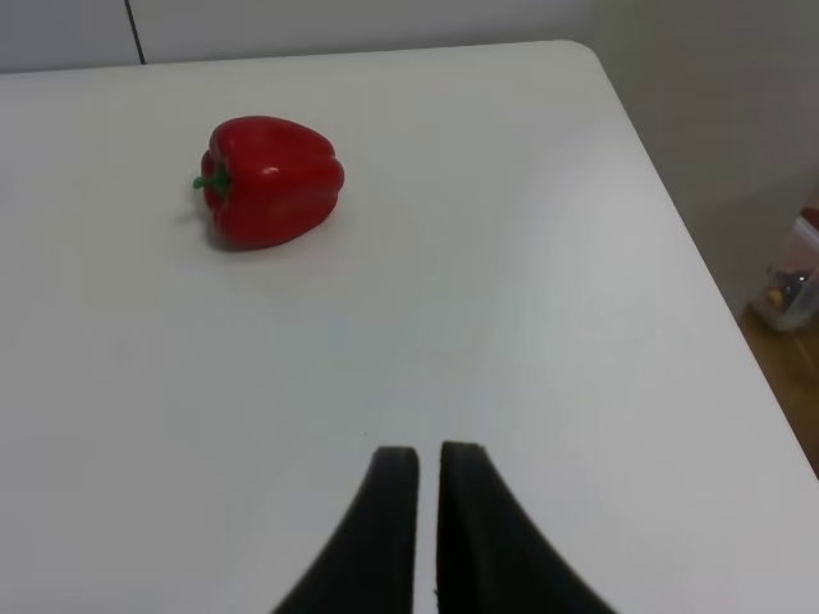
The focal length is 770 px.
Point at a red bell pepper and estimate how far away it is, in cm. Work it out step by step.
Position in the image: (270, 178)
Edge pixels: (208, 206), (330, 144)
Size in the image = sqrt((330 - 208)^2 + (206 - 144)^2) = 137 px
Actual size ≈ 9.0 cm
Depth = focal length * actual size / size in the image = 770 * 9.0 / 137 = 50.6 cm
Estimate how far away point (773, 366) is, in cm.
137.4
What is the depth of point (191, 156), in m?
0.584
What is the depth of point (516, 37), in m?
0.692
